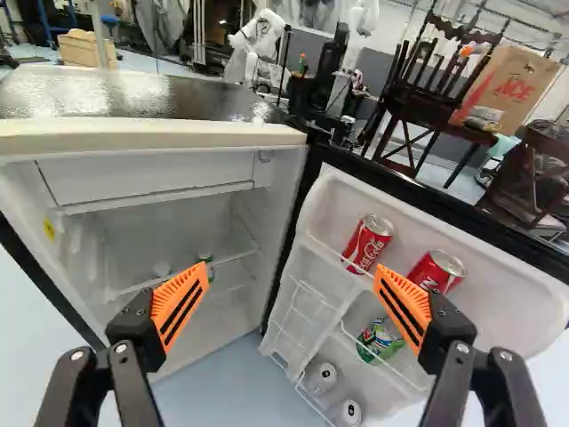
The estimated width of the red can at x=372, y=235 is 2.0 inches.
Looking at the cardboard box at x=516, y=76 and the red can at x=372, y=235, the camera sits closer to the red can.
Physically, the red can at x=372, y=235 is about 3.6 inches in length.
